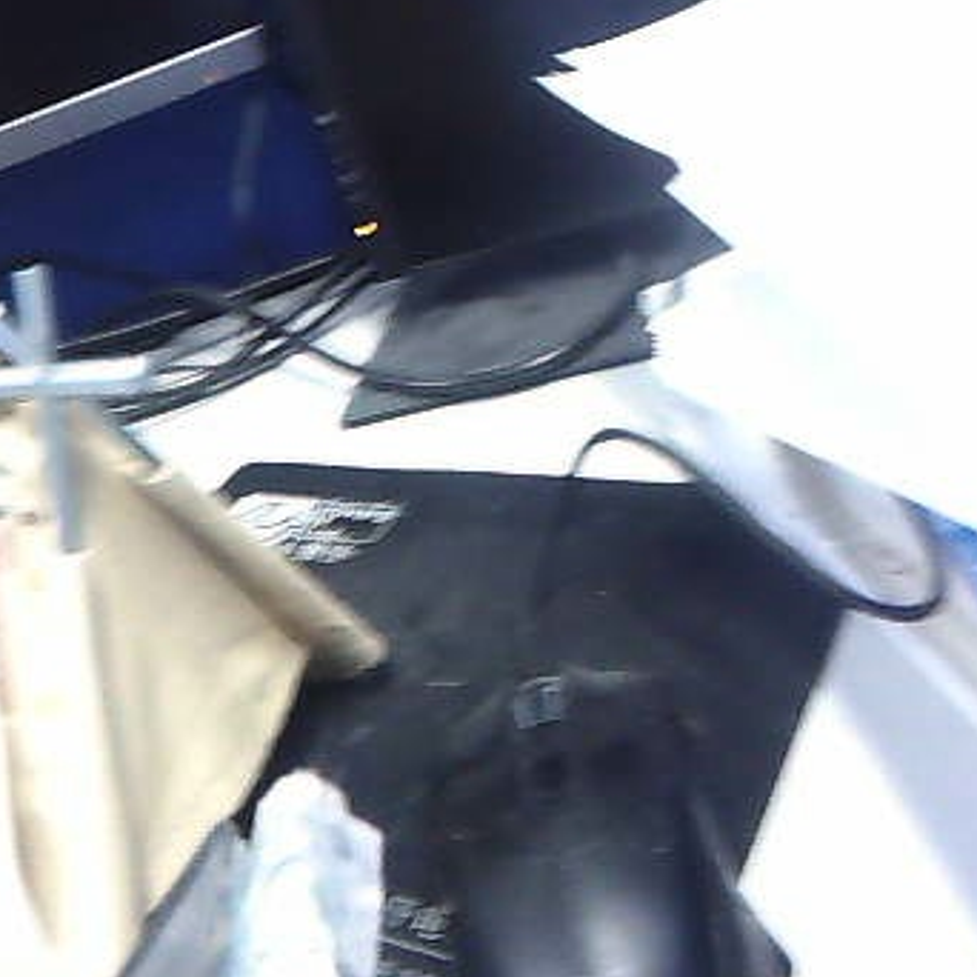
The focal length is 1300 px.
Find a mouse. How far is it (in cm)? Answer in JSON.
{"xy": [587, 861], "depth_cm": 25.5}
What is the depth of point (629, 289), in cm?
52.9
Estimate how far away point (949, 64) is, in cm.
32.3
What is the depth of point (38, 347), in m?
0.27
